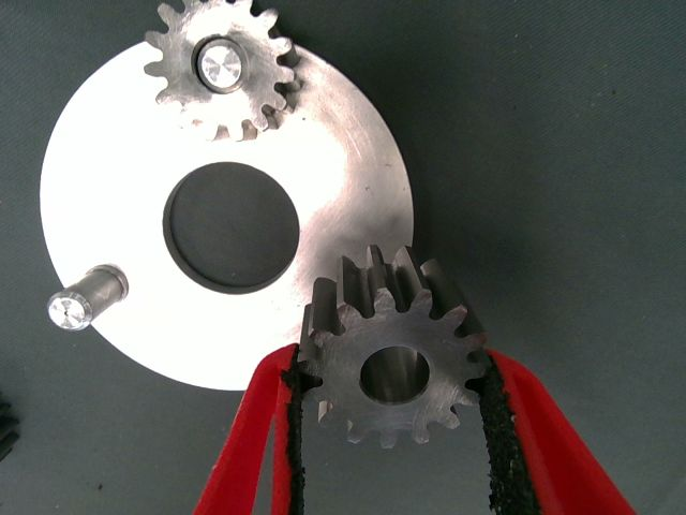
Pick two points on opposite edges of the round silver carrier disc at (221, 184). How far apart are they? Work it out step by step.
True size ≈ 10.5 cm
Edge pixels: (123, 270), (345, 77)
Size in the image = √((345 - 123)² + (270 - 77)²) = 294 px
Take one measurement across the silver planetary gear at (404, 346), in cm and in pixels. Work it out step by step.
True size ≈ 3.9 cm
Edge pixels: (300, 346), (482, 346)
Size in the image = 482 - 300 = 182 px
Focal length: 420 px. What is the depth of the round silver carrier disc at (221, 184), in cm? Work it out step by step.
Depth = focal length · true size / size in the image = 420 · 10.5 / 294 = 15.0 cm
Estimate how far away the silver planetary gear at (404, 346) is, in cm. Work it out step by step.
Depth = focal length · true size / size in the image = 420 · 3.9 / 182 = 9.0 cm
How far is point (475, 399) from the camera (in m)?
0.094
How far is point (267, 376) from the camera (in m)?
0.083
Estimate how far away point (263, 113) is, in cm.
11.5
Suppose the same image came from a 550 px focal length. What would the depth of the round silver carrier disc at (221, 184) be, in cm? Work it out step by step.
Depth = focal length · true size / size in the image = 550 · 10.5 / 294 = 19.6 cm
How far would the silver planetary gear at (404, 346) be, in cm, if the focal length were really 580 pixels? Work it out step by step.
Depth = focal length · true size / size in the image = 580 · 3.9 / 182 = 12.4 cm
